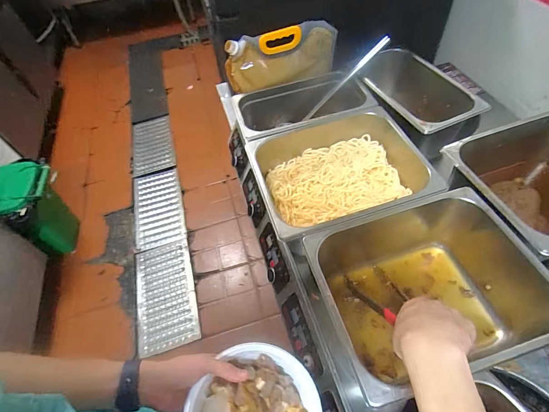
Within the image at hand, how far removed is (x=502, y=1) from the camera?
2.779ft

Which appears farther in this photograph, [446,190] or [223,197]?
[223,197]

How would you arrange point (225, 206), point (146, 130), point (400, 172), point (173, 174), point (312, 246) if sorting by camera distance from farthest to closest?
point (146, 130) > point (173, 174) > point (225, 206) > point (400, 172) > point (312, 246)

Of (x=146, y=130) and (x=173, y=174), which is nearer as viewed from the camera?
(x=173, y=174)

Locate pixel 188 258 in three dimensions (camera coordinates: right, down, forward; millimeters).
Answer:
(-480, 292, 1770)

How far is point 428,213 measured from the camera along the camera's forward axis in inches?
24.06

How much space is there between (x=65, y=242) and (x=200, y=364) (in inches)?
65.66

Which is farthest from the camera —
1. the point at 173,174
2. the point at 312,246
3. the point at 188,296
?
the point at 173,174

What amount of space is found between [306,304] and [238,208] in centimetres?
133.4

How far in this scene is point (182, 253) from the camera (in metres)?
1.795

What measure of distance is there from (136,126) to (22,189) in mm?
1316

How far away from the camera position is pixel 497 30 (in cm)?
89.8

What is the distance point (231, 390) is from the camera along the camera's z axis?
43.3cm

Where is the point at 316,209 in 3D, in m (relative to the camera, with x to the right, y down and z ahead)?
(0.087, 0.007, 0.648)

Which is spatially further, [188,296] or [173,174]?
[173,174]

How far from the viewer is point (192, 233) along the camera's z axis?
6.048ft

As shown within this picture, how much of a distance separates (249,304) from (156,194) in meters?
1.073

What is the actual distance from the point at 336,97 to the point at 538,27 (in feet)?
1.731

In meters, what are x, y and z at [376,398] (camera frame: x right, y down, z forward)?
(0.126, 0.236, 0.389)

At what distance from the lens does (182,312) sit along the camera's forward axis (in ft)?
5.177

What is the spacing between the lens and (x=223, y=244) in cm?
177.0

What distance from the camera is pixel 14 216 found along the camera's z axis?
1.459 metres

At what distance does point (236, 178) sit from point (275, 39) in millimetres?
1358
